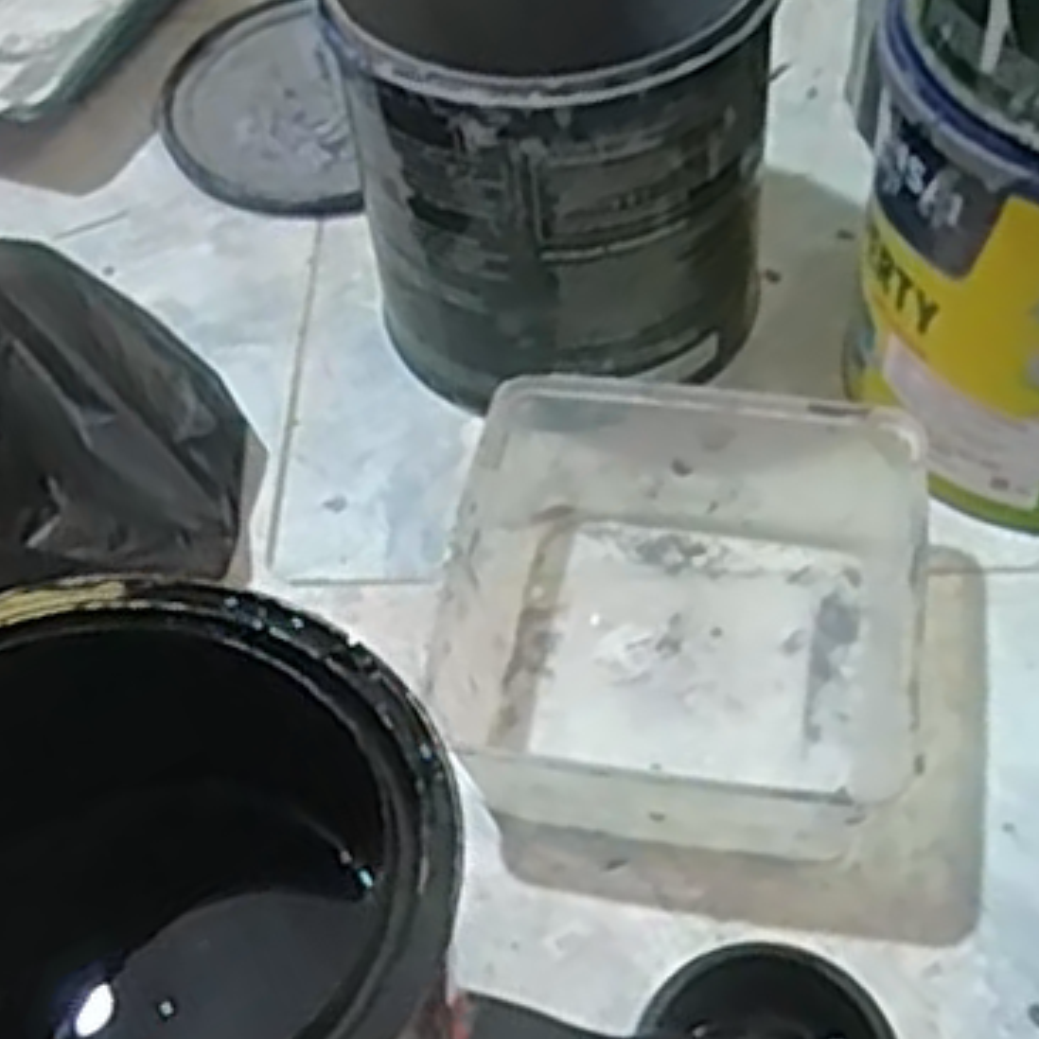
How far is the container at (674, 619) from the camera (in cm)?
59.3
